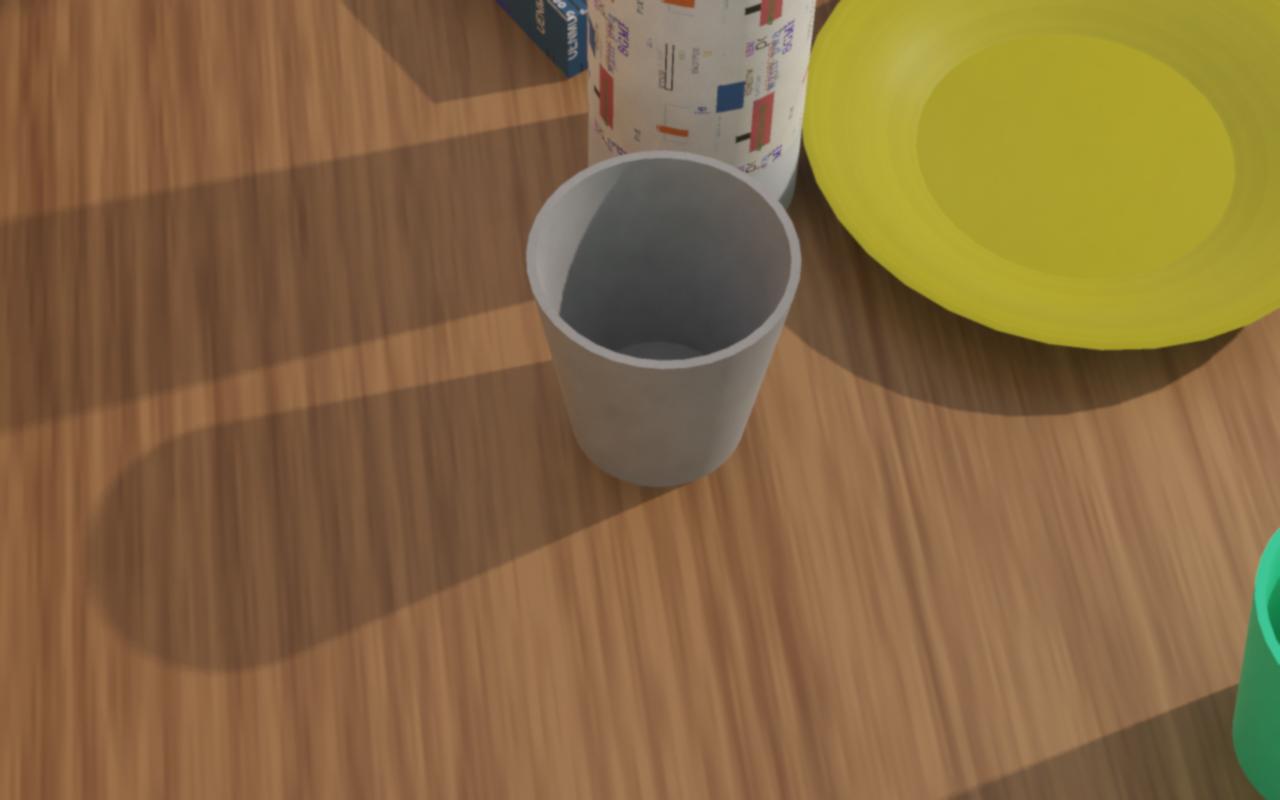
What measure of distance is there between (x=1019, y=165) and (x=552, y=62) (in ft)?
0.59

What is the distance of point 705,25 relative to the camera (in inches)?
29.59

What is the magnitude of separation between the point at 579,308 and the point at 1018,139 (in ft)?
0.63

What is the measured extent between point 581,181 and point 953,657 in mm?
193

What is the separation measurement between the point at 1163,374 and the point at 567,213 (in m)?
0.22

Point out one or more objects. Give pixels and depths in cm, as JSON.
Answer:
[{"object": "cup", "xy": [661, 297], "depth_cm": 80.8}]

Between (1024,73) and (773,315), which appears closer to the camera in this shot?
(773,315)

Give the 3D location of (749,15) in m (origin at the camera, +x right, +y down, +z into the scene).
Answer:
(0.035, -0.122, 0.752)

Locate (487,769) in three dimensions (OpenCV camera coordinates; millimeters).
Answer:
(-47, 114, 736)

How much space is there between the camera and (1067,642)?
76.4 centimetres

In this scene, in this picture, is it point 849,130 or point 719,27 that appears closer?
point 719,27

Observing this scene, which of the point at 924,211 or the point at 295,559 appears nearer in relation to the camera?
the point at 295,559

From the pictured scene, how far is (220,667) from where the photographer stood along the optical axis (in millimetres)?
755

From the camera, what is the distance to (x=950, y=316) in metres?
0.84

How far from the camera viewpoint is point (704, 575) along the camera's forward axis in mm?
776

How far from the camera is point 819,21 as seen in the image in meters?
0.92

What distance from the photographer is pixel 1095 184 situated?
86.6 centimetres

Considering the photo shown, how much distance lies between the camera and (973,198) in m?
0.86
